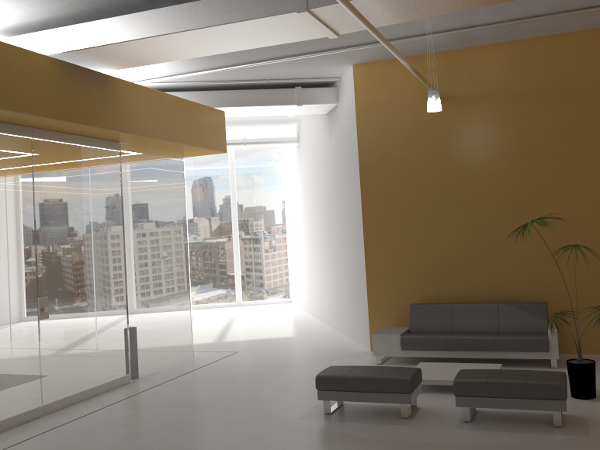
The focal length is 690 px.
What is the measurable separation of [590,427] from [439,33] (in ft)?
17.4

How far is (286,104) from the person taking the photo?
11854mm

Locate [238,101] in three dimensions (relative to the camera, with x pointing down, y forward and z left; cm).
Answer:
(-213, 1171, 105)

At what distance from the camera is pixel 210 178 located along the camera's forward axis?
18.5m

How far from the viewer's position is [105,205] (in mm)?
9028

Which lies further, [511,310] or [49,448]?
[511,310]

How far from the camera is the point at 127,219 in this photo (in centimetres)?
946

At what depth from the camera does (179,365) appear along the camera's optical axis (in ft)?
34.3

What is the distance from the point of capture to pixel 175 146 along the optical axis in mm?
10139

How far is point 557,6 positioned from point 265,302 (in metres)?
11.9

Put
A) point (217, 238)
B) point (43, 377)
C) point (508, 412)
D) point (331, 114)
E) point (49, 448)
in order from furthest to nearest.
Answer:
point (217, 238)
point (331, 114)
point (43, 377)
point (508, 412)
point (49, 448)

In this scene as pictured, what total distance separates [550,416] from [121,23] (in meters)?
5.90

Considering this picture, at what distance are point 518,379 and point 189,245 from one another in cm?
1283

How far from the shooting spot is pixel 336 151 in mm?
12351

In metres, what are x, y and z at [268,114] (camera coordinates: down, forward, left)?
(-2.05, 12.64, 0.58)

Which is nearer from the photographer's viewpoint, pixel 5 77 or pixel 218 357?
pixel 5 77

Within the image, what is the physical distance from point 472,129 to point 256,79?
3.64 m

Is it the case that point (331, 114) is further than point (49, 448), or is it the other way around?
point (331, 114)

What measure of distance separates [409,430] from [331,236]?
6.82 meters

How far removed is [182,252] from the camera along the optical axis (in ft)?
35.5

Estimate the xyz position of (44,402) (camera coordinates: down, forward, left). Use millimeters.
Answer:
(2012, 7784, 2899)

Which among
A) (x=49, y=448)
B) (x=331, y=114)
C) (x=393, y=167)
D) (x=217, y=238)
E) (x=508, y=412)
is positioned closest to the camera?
(x=49, y=448)

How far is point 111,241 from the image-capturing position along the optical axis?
29.9 feet
